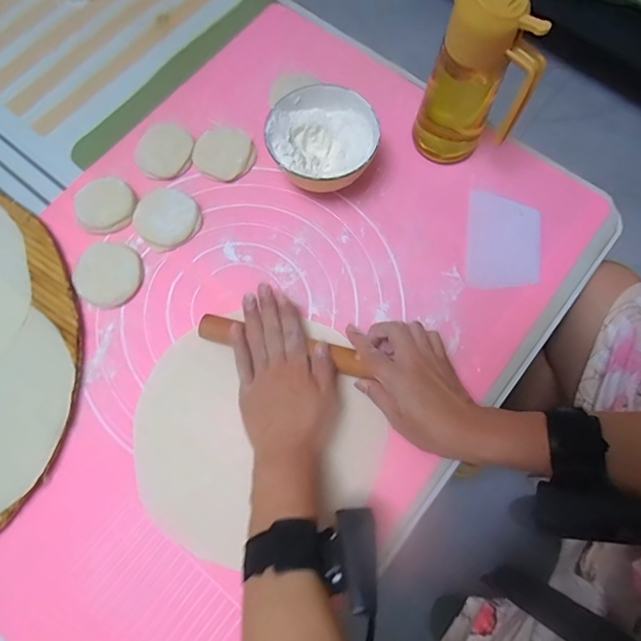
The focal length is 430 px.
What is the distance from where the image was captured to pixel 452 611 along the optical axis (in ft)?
2.388

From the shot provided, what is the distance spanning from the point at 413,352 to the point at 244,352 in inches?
6.29

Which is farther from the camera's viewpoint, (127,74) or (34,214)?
(127,74)

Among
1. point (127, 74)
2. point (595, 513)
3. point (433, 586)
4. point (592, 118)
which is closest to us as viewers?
point (595, 513)

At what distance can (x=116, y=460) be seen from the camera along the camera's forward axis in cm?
41.5

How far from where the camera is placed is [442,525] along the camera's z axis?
2.951 ft

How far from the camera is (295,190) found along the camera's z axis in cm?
49.5

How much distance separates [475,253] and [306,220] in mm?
192

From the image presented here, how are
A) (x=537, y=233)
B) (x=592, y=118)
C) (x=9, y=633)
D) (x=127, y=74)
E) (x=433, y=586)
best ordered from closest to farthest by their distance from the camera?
(x=9, y=633) → (x=537, y=233) → (x=127, y=74) → (x=433, y=586) → (x=592, y=118)

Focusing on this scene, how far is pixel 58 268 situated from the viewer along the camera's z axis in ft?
1.506

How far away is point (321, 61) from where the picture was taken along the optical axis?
53.3 cm

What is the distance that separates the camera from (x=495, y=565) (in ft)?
2.800

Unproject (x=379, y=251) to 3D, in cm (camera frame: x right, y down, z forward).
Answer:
(6.5, -7.6, 47.3)

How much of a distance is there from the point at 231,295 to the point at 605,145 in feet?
3.465

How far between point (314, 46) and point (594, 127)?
85.5 centimetres

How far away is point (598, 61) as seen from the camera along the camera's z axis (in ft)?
3.236

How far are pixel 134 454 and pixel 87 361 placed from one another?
108 mm

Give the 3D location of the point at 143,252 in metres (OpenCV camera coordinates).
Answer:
(-0.197, -0.076, 0.474)

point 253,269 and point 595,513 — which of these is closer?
point 595,513

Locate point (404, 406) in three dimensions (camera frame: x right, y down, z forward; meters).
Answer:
(0.074, 0.075, 0.373)

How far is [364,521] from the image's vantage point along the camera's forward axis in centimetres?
33.5

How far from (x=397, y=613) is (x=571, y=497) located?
0.687m

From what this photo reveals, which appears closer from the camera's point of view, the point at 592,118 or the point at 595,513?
the point at 595,513
